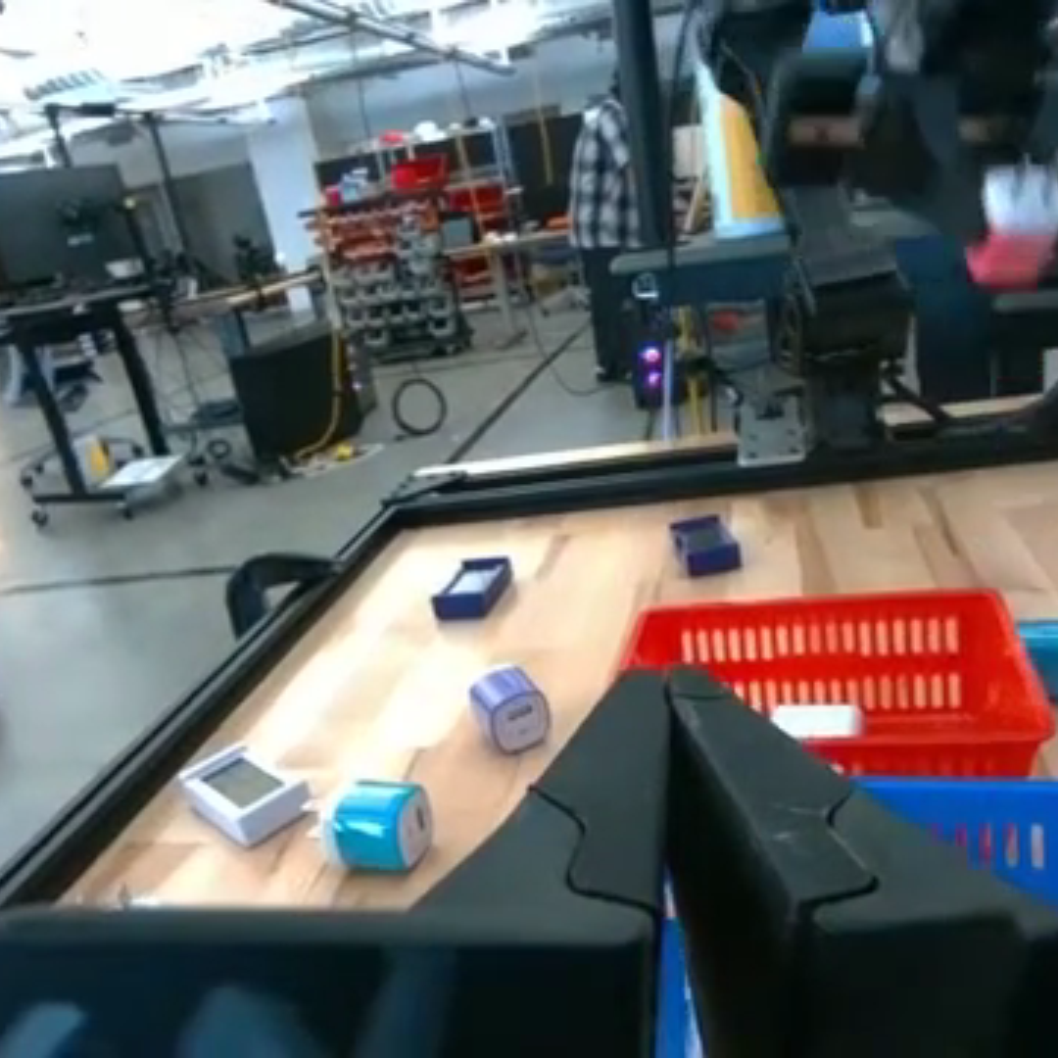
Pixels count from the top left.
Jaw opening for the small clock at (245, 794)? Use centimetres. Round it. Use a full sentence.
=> The real-world width of the small clock at (245, 794) is close to 3 centimeters.
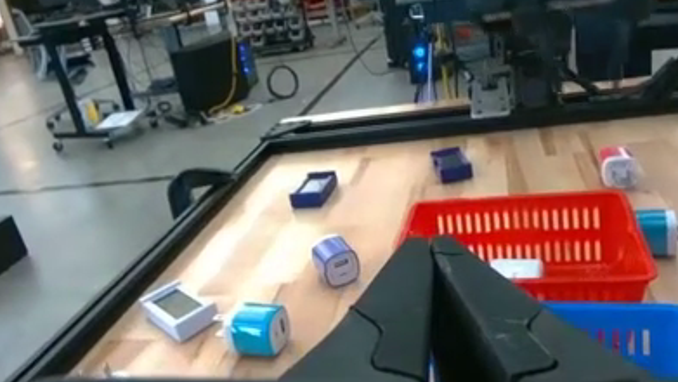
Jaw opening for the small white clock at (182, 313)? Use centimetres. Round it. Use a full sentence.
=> The real-world width of the small white clock at (182, 313) is close to 3 centimeters.
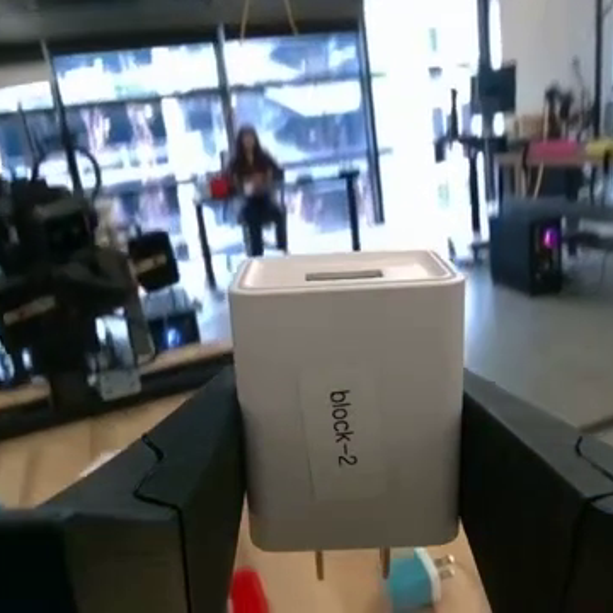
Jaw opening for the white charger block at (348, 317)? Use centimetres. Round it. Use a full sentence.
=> The real-world width of the white charger block at (348, 317) is close to 4 centimeters.
